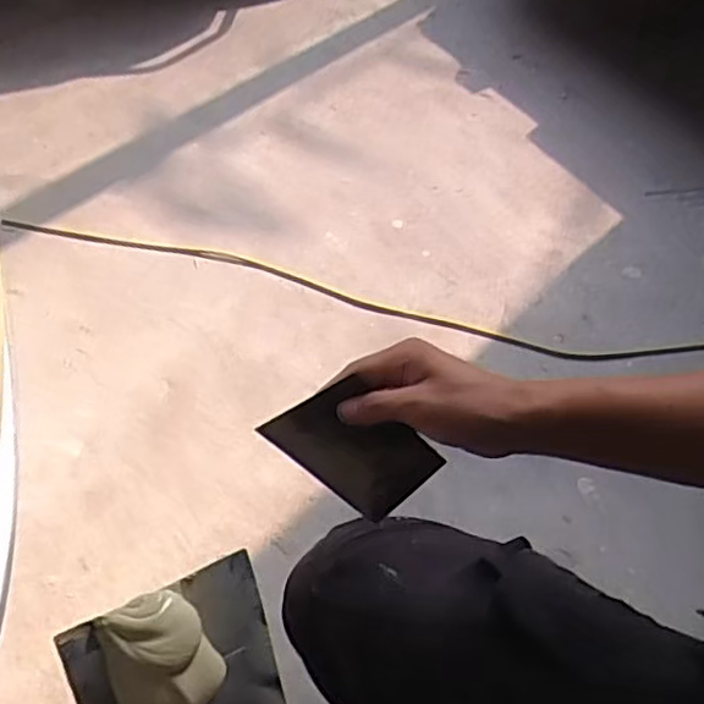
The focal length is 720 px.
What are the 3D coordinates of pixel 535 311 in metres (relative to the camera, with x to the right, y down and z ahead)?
(0.301, -0.067, 1.170)

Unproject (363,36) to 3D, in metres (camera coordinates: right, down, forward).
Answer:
(0.027, -0.722, 1.637)

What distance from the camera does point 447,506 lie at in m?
0.925

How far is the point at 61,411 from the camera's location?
1004 millimetres

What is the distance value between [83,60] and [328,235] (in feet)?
3.218

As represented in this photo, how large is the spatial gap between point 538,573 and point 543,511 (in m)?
0.355

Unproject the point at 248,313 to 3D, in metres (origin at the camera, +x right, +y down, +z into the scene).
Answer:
(-0.162, -0.061, 1.126)

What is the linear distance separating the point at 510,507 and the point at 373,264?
0.475 metres

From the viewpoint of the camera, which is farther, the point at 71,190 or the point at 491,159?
the point at 491,159

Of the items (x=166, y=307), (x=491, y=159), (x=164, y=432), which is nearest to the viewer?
(x=164, y=432)

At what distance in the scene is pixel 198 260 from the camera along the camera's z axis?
1.178 m

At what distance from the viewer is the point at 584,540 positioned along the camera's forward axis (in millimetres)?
936

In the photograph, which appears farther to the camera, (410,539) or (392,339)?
(392,339)

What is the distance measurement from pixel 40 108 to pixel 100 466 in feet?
2.505

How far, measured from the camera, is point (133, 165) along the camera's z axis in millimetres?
1301

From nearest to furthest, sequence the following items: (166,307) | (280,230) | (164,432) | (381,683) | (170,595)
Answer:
(170,595)
(381,683)
(164,432)
(166,307)
(280,230)

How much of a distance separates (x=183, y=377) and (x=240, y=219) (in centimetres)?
32.6

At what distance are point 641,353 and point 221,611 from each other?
995mm

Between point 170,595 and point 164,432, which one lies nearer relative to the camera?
point 170,595

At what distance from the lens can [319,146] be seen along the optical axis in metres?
1.381

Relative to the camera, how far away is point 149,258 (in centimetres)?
117.5

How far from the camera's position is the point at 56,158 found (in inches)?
50.31

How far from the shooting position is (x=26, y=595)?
853 millimetres
